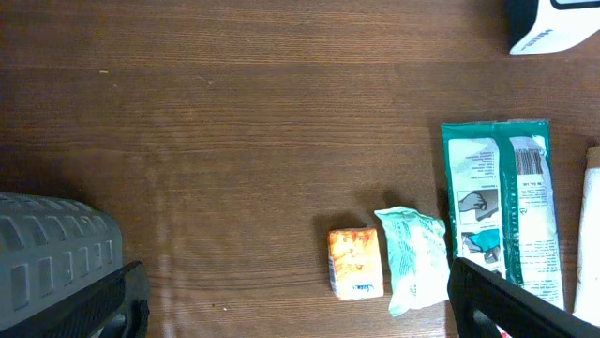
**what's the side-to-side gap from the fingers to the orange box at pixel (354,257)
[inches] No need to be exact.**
2 inches right

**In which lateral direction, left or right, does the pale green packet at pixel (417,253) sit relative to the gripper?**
Right

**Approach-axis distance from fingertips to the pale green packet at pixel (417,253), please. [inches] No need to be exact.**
7 inches

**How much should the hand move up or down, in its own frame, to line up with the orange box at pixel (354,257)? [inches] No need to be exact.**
6 inches down

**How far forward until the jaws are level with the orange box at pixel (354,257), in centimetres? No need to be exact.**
19 centimetres

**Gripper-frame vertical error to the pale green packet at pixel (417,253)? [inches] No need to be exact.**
6 inches down

